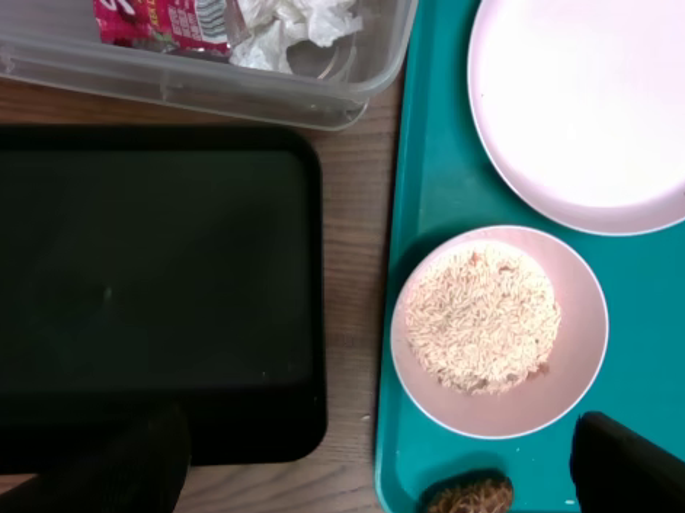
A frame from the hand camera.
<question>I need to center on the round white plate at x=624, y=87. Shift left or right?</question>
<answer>right</answer>
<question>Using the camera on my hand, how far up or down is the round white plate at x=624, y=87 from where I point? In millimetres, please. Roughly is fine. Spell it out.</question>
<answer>up by forty-three millimetres</answer>
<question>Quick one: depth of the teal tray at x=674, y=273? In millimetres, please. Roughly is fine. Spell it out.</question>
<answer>three hundred seven millimetres</answer>
